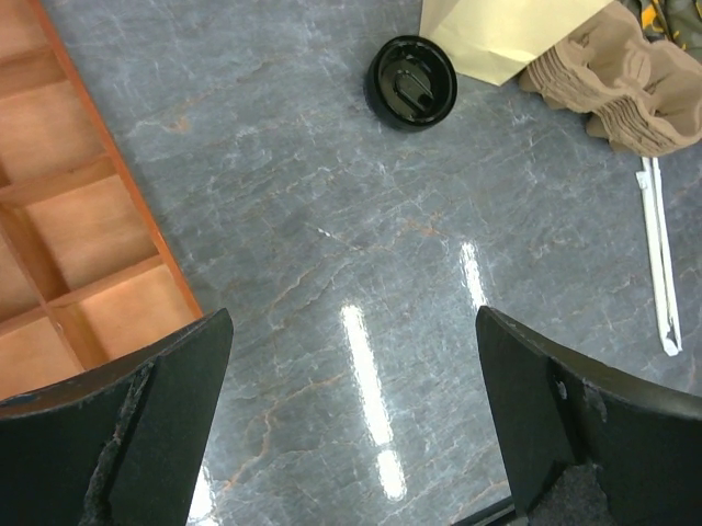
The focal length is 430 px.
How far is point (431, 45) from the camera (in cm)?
41.7
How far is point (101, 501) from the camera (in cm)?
7.5
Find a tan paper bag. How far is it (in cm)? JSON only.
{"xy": [490, 38], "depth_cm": 40.8}
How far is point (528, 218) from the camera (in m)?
0.49
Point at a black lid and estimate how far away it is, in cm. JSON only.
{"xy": [410, 77], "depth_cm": 43.3}
